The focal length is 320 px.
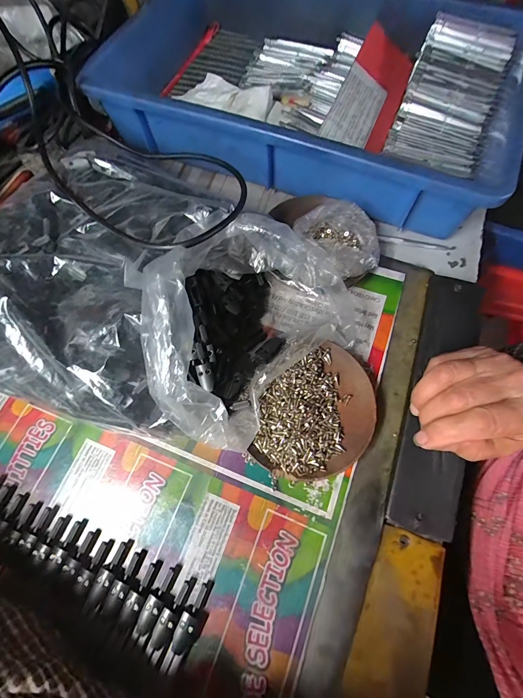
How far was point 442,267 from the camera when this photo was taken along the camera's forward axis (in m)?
0.331

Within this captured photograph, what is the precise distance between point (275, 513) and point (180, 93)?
0.516 m

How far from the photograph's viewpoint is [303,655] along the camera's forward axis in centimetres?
21.6

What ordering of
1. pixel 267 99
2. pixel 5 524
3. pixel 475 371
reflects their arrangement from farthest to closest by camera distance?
pixel 267 99 → pixel 5 524 → pixel 475 371

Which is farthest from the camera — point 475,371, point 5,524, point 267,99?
point 267,99

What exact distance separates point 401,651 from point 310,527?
0.307 feet

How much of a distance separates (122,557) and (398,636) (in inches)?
8.00

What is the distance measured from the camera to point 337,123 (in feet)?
1.140

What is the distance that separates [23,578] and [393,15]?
699 millimetres

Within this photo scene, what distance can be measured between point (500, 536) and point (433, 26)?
1.851ft

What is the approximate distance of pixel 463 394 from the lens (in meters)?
0.217

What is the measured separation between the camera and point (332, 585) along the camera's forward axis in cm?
22.8

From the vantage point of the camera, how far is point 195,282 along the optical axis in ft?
0.981

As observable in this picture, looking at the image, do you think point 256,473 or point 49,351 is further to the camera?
point 256,473

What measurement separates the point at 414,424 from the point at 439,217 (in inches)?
7.86

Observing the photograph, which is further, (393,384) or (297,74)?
(297,74)

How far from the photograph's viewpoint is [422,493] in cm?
24.4

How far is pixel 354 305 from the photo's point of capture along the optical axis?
314 mm

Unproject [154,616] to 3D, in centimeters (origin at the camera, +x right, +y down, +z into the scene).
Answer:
(-7.4, 18.4, 22.1)

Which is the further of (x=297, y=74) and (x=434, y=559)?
(x=297, y=74)

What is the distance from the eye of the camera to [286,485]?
0.258 meters

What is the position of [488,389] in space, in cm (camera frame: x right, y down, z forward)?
(15.1, 2.7, 21.4)

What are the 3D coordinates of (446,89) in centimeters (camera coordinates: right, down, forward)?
(20.7, -29.0, 35.9)
